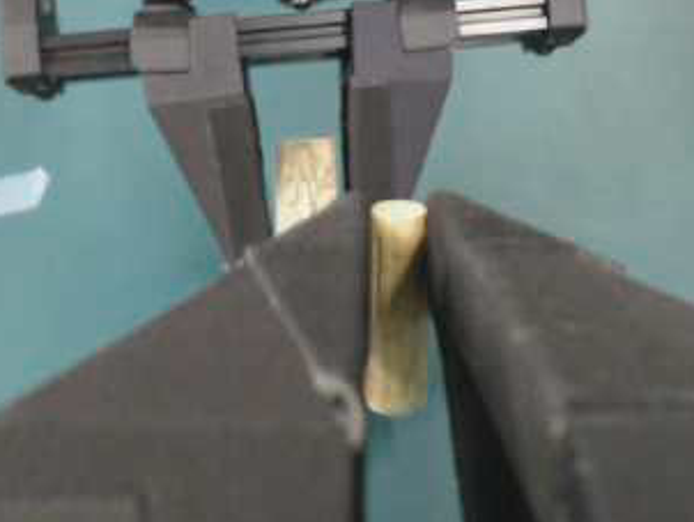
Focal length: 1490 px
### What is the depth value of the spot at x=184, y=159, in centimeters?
37.9

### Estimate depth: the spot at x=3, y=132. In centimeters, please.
50.9

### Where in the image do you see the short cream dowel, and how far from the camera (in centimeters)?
x=394, y=302, 15.6 cm

